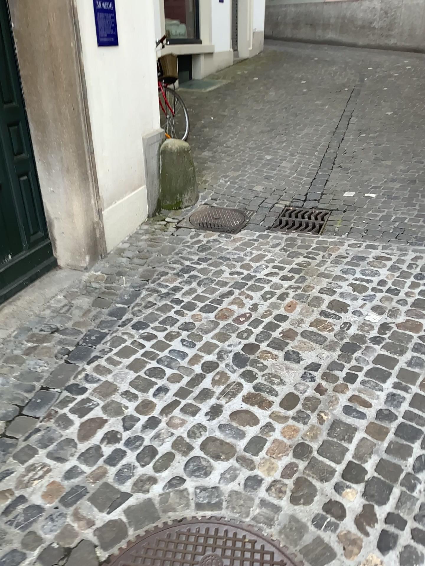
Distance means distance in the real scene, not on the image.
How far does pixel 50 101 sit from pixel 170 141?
59.0 inches

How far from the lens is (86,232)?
10.3 ft

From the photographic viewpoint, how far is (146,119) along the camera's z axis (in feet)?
11.7

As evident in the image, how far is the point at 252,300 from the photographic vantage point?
275cm

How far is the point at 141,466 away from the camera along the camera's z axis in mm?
1736

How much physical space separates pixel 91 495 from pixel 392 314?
176 cm

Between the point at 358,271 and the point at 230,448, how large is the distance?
5.34 ft

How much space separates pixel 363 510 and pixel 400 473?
0.22 meters

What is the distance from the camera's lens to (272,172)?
15.6 ft

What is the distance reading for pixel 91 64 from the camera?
113 inches

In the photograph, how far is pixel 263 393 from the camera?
6.71ft

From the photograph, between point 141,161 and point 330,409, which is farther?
point 141,161

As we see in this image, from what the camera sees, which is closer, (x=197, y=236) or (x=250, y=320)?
(x=250, y=320)

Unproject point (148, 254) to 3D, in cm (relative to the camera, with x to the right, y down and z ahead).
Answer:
(-46, -16, 340)

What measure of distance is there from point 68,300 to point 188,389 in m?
1.12

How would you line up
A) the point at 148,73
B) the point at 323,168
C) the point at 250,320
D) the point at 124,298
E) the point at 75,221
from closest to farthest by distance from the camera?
the point at 250,320 → the point at 124,298 → the point at 75,221 → the point at 148,73 → the point at 323,168

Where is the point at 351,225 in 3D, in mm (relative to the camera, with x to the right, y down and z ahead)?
(1095, -401, 3658)

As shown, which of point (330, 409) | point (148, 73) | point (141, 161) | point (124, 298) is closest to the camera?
point (330, 409)

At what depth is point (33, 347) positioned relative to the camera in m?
2.42

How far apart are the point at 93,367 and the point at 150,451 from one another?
630 mm

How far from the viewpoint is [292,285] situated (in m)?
2.88

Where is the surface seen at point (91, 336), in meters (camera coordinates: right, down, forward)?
(-0.65, 0.32, 2.51)

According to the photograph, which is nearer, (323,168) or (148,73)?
(148,73)
